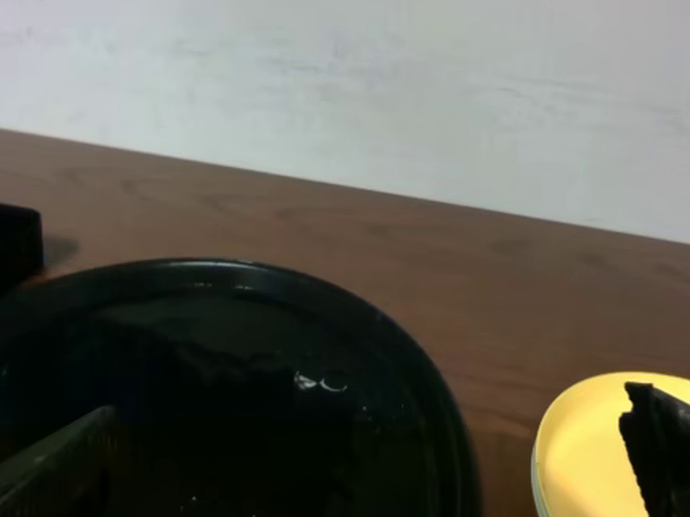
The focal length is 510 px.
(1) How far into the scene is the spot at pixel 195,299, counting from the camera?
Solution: 0.410 m
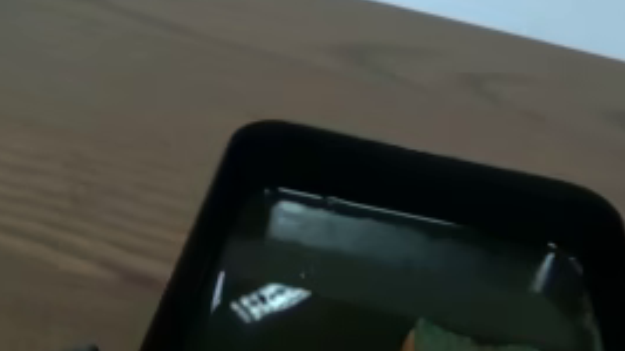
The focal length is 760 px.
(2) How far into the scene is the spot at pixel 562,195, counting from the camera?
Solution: 0.352 m
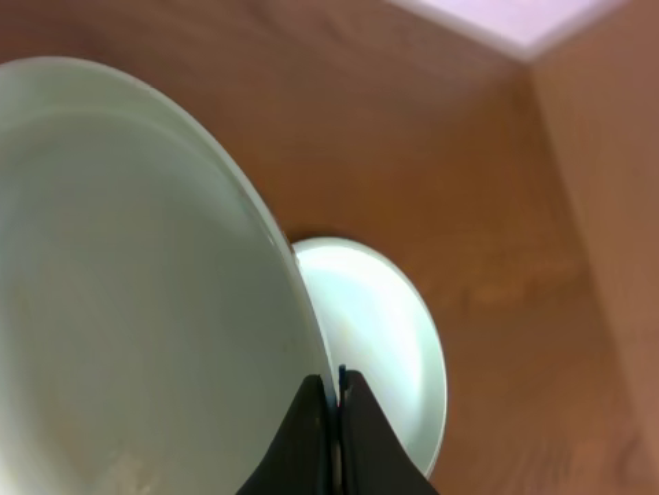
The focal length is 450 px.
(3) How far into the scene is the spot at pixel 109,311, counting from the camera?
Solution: 0.125 m
